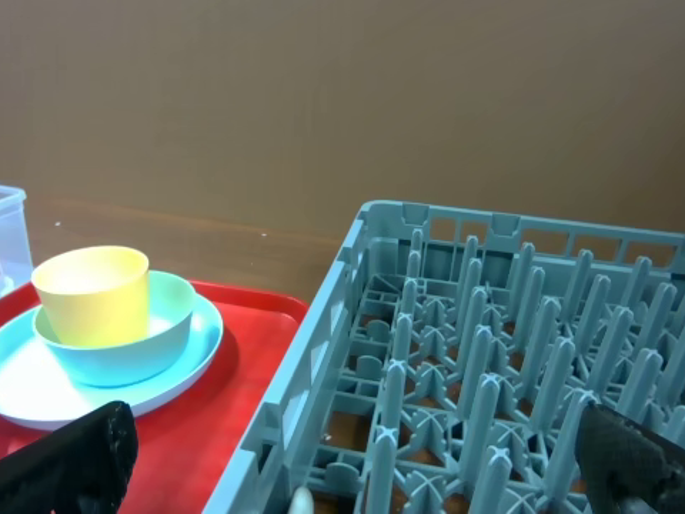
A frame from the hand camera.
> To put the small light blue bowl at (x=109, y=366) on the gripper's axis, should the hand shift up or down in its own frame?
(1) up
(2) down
2
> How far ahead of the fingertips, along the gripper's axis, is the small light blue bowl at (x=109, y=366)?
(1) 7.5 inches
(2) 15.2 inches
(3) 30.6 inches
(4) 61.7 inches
1
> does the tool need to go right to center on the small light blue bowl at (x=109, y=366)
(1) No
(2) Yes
1
